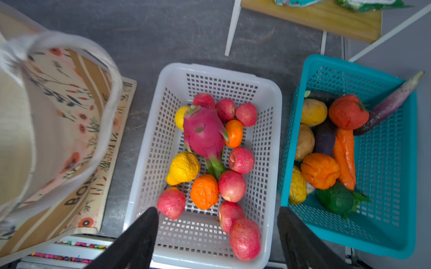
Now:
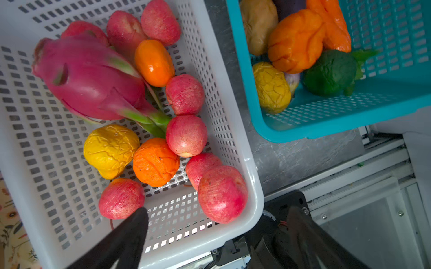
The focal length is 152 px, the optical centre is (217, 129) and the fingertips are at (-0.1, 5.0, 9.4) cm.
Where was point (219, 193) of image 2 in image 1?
[248, 237]
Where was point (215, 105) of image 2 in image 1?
[259, 178]
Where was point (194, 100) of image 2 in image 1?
[247, 168]
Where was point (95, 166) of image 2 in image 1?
[174, 175]
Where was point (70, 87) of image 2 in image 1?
[199, 134]
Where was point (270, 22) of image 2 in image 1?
[308, 148]
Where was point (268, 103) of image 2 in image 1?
[290, 194]
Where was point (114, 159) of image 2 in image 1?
[187, 177]
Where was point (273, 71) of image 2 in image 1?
[300, 176]
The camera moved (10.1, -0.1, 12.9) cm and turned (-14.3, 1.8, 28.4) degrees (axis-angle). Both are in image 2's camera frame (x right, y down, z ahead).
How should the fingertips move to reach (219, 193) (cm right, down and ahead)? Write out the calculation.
Same point in image 1: (248, 237)
Lens distortion: small
Corrected for the turn = (248, 237) rotated by (14.3, -1.8, -28.4) degrees = (273, 166)
Shift in x = 273 - 219 = 54 px
Pixels from centre = 273 - 217 = 56 px
Depth = (focal length · move right - pixels from centre · move ahead) / shift = (152 · 10.1 - 56 · 12.9) / 54 = (1535.2 - 722.4) / 54 = 812.8 / 54 = 15.1 cm
Right of the camera ≈ 0.2 cm
Down from the camera ≈ 6.0 cm
From the fingertips = (right, down, depth) - fingertips = (0.2, 6.0, 15.1) - (-0.1, 5.0, 9.4) = (0.3, 1.0, 5.7) cm
Is that point where the fingertips would close? no
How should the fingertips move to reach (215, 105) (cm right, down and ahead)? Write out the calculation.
Same point in image 1: (259, 178)
Lens distortion: small
Corrected for the turn = (259, 178) rotated by (14.3, -1.8, -28.4) degrees = (261, 116)
Shift in x = 261 - 215 = 46 px
Pixels from centre = 261 - 217 = 44 px
Depth = (focal length · move right - pixels from centre · move ahead) / shift = (152 · 10.1 - 44 · 12.9) / 46 = (1535.2 - 567.6) / 46 = 967.6 / 46 = 21.0 cm
Right of the camera ≈ -0.2 cm
Down from the camera ≈ -3.2 cm
From the fingertips = (right, down, depth) - fingertips = (-0.2, -3.2, 21.0) - (-0.1, 5.0, 9.4) = (-0.1, -8.2, 11.6) cm
Is that point where the fingertips would close? no
